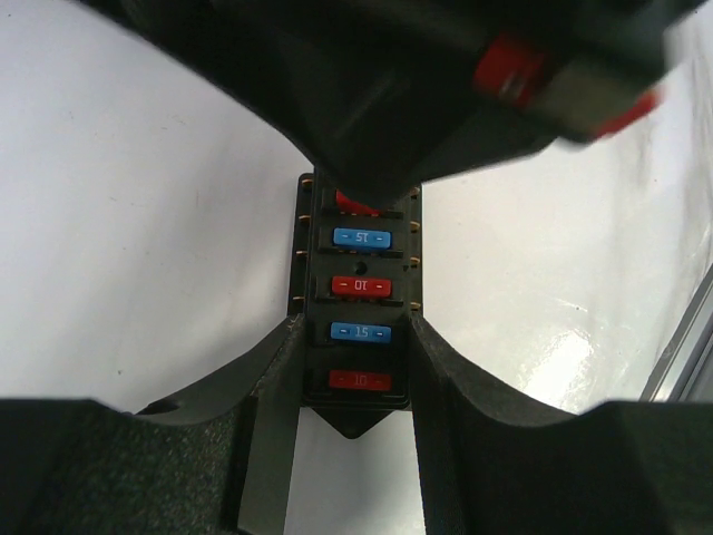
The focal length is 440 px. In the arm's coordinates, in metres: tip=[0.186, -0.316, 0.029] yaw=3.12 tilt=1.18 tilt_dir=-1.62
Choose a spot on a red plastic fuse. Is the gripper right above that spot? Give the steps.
Red plastic fuse: pixel (340, 379)
Going straight down, the gripper lands at: (338, 321)
Offset right in the image ≈ 0.000 m
Offset up in the image ≈ -0.020 m
Image right, in the arm's axes = (cos(yaw), sin(yaw)) = (cos(3.12), sin(3.12)) = (-1.000, 0.022)
Image up, in the arm's axes = (-sin(yaw), cos(yaw)) = (-0.022, -1.000)
Move = offset right * image right + offset up * image up = 0.000 * (-1.000, 0.022) + (-0.020) * (-0.022, -1.000) = (0.000, 0.020) m
New position = tip + move = (0.186, -0.316) + (0.000, 0.020) = (0.186, -0.296) m
Distance to move = sqrt(0.000^2 + 0.020^2) = 0.02000 m
Lined up (within 0.02 m)? 0.02000 >= 0.02, so no
